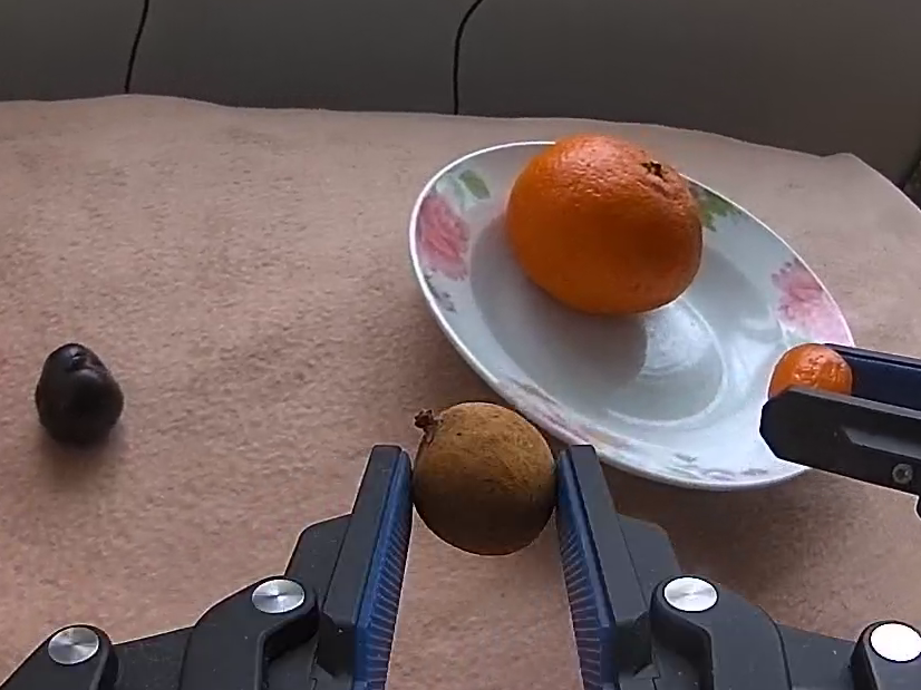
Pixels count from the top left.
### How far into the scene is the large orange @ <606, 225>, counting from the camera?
224 millimetres

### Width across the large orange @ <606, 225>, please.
71 millimetres

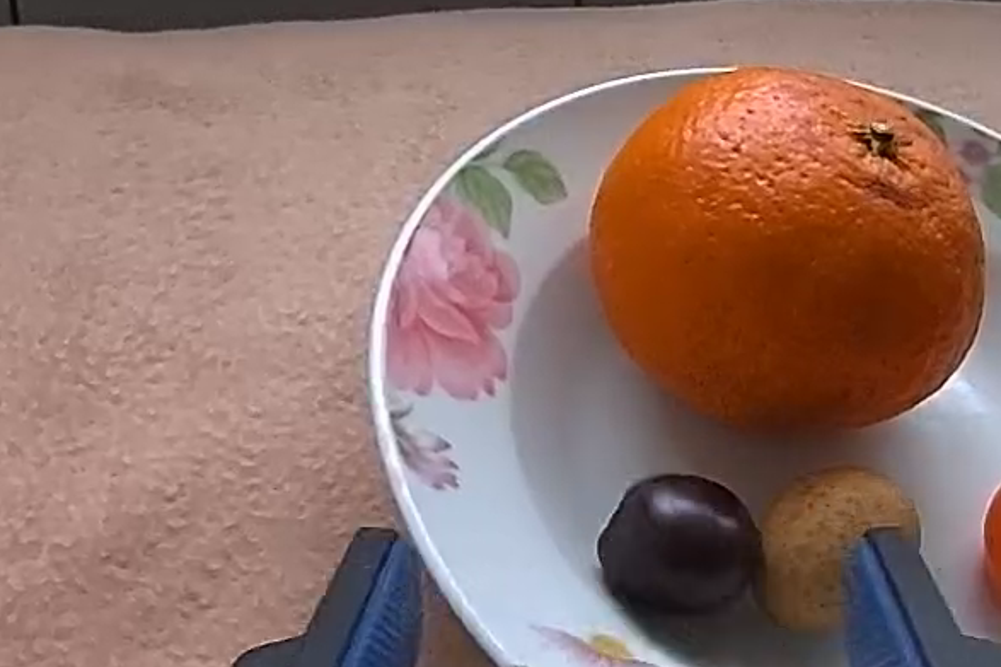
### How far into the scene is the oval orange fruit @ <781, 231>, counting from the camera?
166 millimetres

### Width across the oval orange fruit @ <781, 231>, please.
70 millimetres

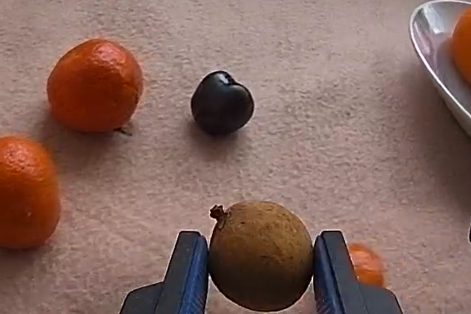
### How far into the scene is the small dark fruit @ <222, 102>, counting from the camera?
211 millimetres

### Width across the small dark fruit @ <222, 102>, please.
26 millimetres

